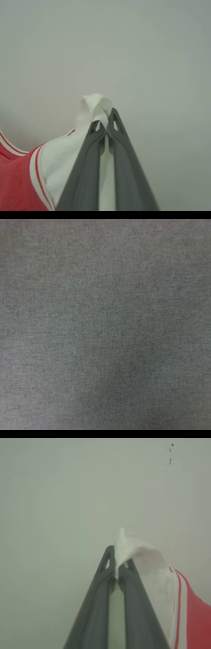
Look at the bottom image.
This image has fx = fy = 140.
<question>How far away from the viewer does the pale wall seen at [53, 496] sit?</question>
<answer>around 12.7 inches</answer>
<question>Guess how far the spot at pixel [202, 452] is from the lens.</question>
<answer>around 12.0 inches</answer>
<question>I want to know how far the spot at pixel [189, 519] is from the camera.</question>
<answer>around 13.2 inches</answer>
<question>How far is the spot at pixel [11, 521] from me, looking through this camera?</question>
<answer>around 12.8 inches</answer>
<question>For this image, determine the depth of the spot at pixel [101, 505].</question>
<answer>around 12.9 inches</answer>
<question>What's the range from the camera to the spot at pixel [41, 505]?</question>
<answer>around 12.8 inches</answer>
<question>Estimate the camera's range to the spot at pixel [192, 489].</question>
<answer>around 12.3 inches</answer>
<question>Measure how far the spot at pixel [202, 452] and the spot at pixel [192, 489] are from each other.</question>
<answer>around 3.8 inches</answer>
